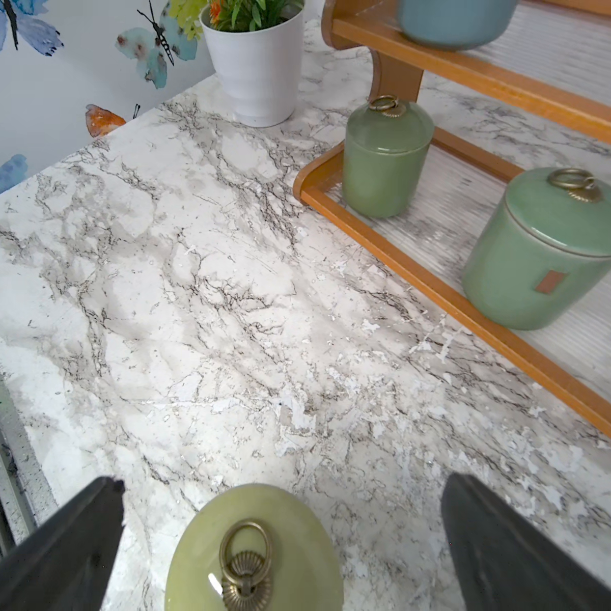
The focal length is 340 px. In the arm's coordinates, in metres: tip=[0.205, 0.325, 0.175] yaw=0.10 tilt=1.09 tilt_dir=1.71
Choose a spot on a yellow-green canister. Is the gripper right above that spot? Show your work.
Yellow-green canister: pixel (255, 551)
Going straight down, the gripper lands at: (289, 524)
Error right in the image ≈ -0.015 m
Error up in the image ≈ -0.010 m
Image right, in the arm's axes = (cos(yaw), sin(yaw)) = (cos(0.10), sin(0.10)) = (0.995, 0.100)
Image up, in the arm's axes = (-sin(yaw), cos(yaw)) = (-0.100, 0.995)
Move = error right × image right + error up × image up = -0.015 × (0.995, 0.100) + (-0.010) × (-0.100, 0.995) = (-0.014, -0.011) m
Goal = tip + move = (0.205, 0.325) + (-0.014, -0.011) = (0.191, 0.314) m
Distance to move = √((-0.014)² + (-0.011)²) = 0.018 m
Lined up (within 0.02 m)? 0.018 < 0.02, so yes
